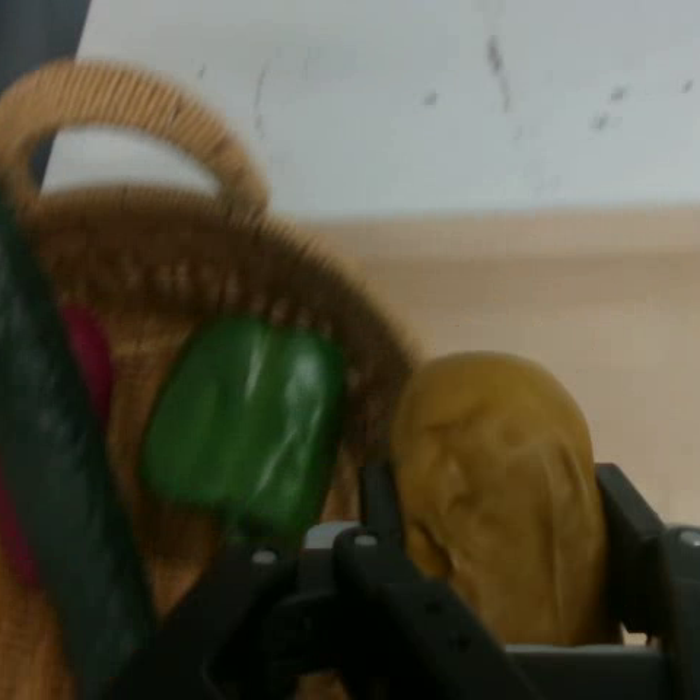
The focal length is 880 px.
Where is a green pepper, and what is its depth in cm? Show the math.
Location: (247, 423)
Endpoints: (220, 516), (277, 328)
Size in pixels = sqrt((277 - 220)^2 + (516 - 328)^2) = 196 px
True size: about 6.9 cm
Depth = focal length * true size / size in pixels = 880 * 6.9 / 196 = 31.0 cm
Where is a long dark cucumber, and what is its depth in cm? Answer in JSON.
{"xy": [16, 393], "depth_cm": 29.3}
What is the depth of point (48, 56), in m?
0.46
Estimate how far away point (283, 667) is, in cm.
12.9
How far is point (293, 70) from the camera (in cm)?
43.2
